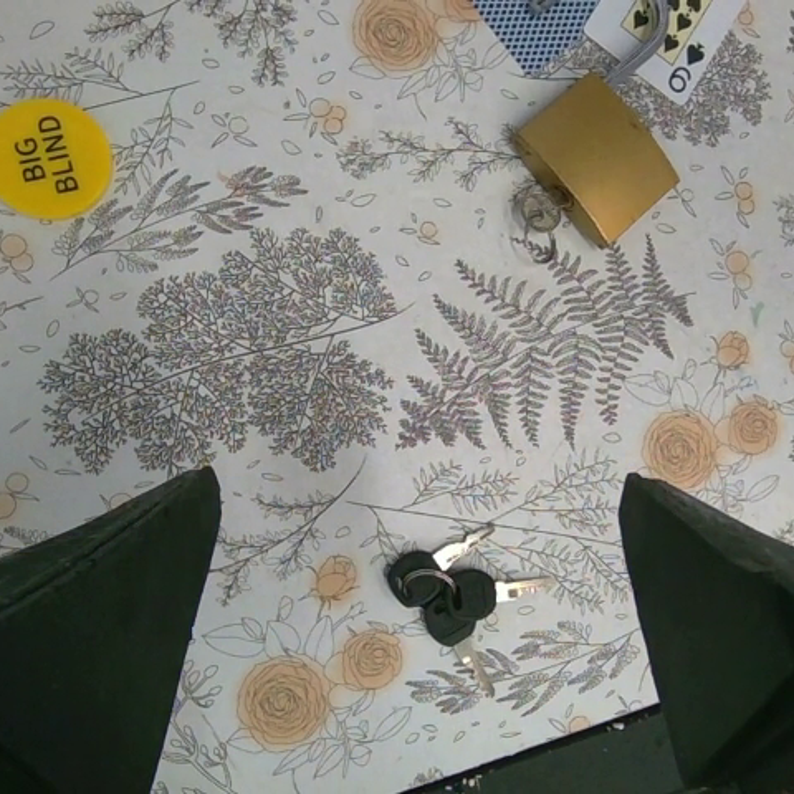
the yellow chip lateral side relative to the gripper: Left
the brass padlock ahead of fingertips along the tool axis: 21.3 centimetres
fingertips to the yellow chip along approach axis: 18.7 centimetres
left or right from the fingertips to the brass padlock: Right
